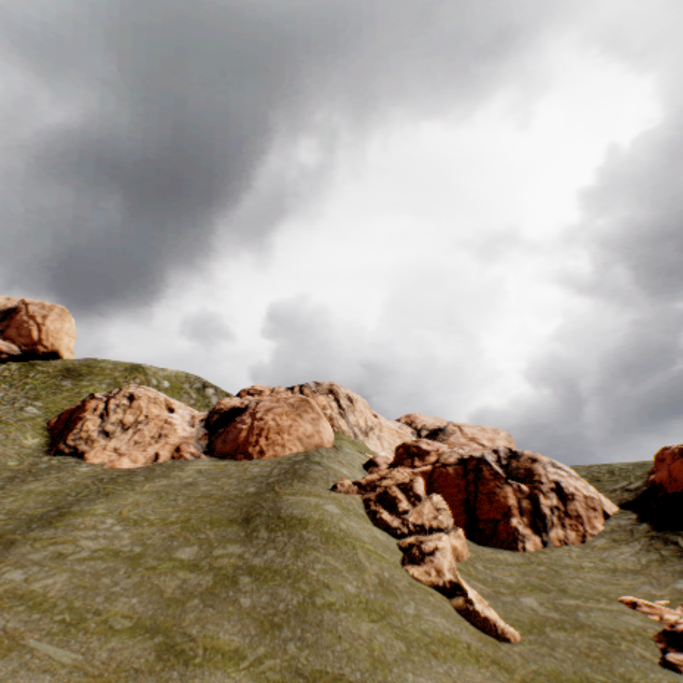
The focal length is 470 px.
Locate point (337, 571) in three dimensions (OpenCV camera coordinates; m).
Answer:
(-0.13, 7.85, 15.11)

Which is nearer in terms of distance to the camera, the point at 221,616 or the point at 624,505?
the point at 221,616

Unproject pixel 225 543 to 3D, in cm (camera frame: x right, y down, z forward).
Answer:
(-432, 764, 1662)

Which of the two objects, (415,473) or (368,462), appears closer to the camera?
(415,473)

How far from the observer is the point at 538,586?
725 inches

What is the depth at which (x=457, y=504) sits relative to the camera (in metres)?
25.9

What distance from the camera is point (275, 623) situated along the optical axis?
12408mm

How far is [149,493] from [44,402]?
100 ft

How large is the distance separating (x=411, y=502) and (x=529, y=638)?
773 centimetres

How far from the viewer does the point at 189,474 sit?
87.7 feet

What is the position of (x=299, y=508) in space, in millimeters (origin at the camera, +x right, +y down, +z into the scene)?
(-1795, 7216, 19268)

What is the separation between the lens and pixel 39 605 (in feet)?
40.6

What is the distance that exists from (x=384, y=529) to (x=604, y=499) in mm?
15687

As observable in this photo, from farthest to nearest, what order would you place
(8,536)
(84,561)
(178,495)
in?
(178,495), (8,536), (84,561)

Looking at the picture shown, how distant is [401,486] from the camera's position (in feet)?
72.9

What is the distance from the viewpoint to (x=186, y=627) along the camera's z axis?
39.1 feet

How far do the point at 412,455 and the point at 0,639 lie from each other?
77.5ft

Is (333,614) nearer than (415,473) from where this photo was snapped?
Yes

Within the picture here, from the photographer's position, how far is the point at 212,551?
16.1m

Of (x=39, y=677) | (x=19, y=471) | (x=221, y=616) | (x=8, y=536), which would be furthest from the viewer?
(x=19, y=471)

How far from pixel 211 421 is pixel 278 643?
2665 cm

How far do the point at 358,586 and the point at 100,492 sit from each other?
15137 mm

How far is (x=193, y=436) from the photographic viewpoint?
3475 cm
